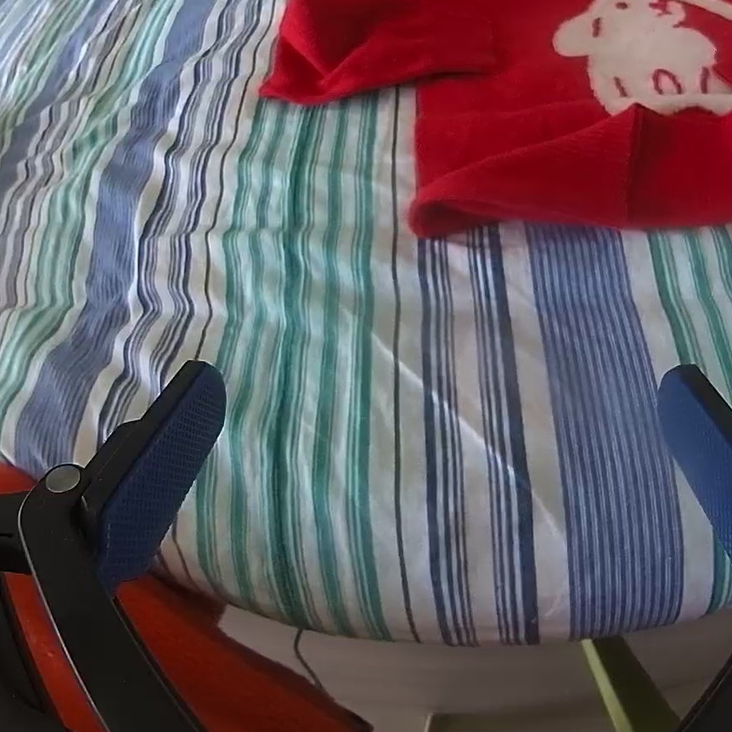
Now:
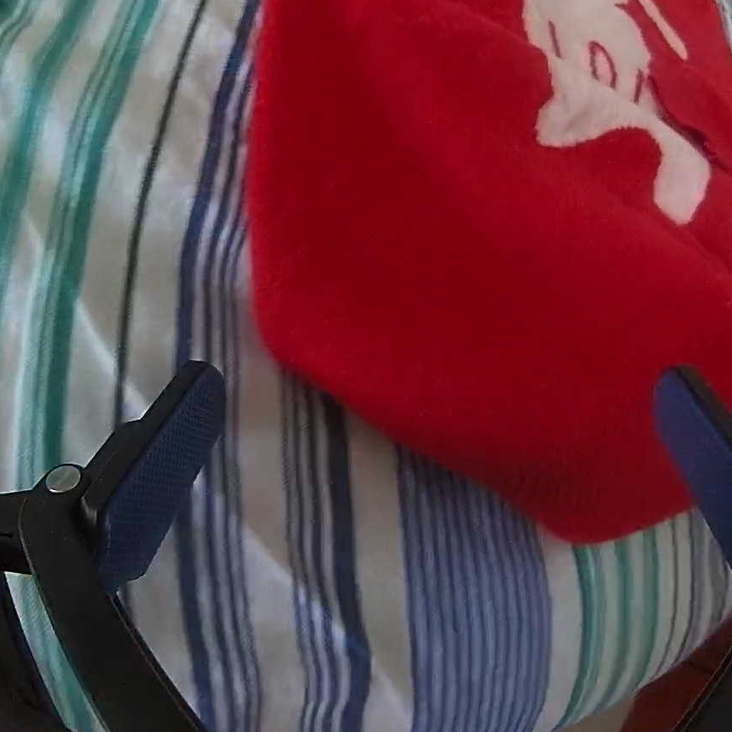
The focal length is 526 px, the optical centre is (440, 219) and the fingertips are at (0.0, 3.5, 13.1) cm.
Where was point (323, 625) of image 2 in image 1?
[503, 468]
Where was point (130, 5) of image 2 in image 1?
[359, 199]
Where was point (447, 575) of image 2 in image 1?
[586, 438]
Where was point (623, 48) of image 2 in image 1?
[686, 59]
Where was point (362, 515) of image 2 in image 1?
[525, 404]
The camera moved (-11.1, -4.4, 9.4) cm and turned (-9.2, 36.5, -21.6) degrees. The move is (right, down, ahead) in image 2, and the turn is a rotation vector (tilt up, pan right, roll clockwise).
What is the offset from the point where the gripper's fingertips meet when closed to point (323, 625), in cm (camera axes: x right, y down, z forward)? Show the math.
In image 1: (503, 468)
Lens distortion: too large to triangulate
Depth by eye ≈ 9.9 cm
Right of the camera ≈ -2.9 cm
Down from the camera ≈ 10.1 cm
Offset = (right, down, depth) - fingertips = (-2.9, 10.1, 9.9) - (0.0, 3.5, 13.1) = (-2.9, 6.6, -3.2) cm
Would the fingertips close on that exact spot? no
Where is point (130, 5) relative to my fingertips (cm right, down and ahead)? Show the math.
In image 1: (359, 199)
Lens distortion: too large to triangulate
Depth by eye ≈ 12.1 cm
Right of the camera ≈ -8.8 cm
Down from the camera ≈ -6.1 cm
Offset = (right, down, depth) - fingertips = (-8.8, -6.1, 12.1) - (0.0, 3.5, 13.1) = (-8.8, -9.6, -1.0) cm
Would the fingertips close on that exact spot? no
